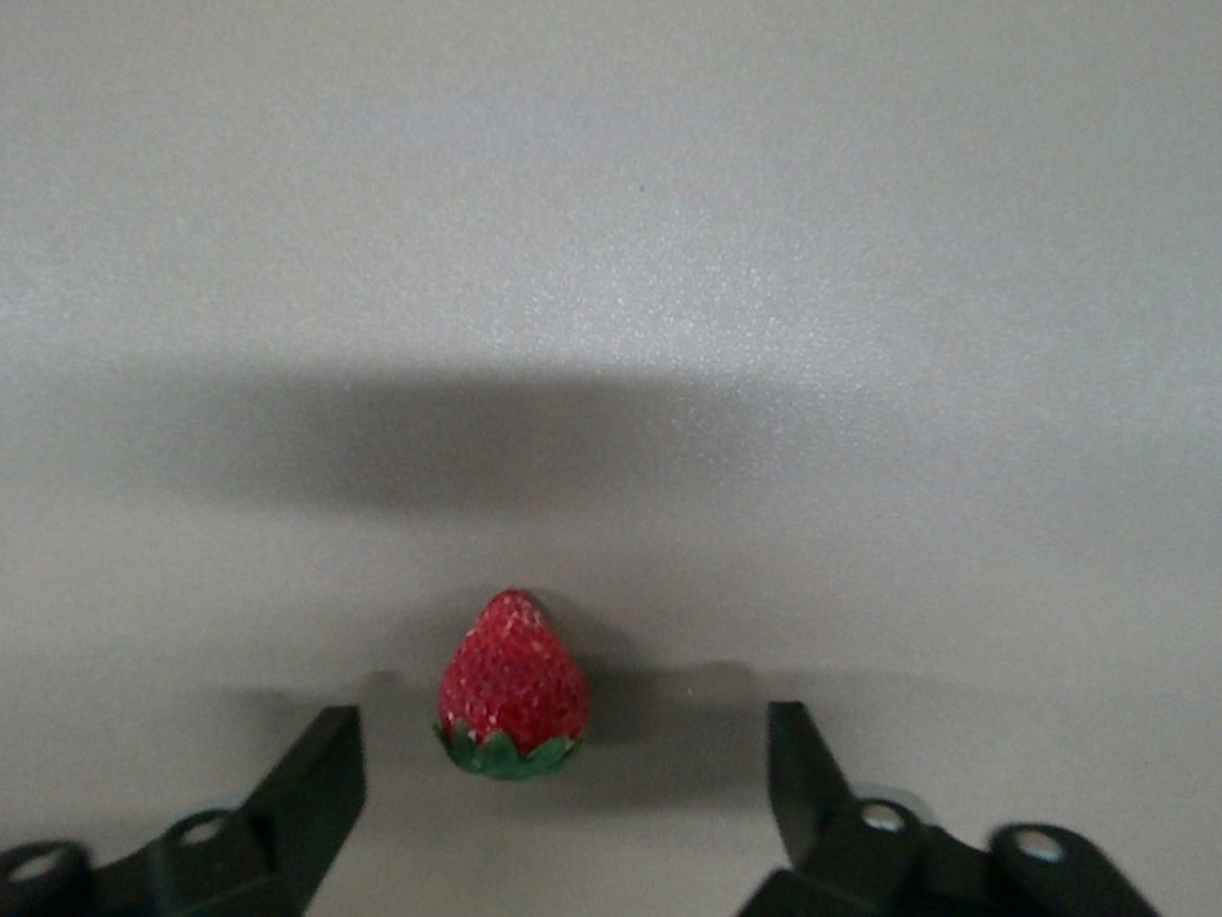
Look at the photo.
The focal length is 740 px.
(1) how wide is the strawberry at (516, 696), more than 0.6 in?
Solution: yes
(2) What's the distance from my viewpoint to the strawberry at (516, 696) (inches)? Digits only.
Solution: 5.8
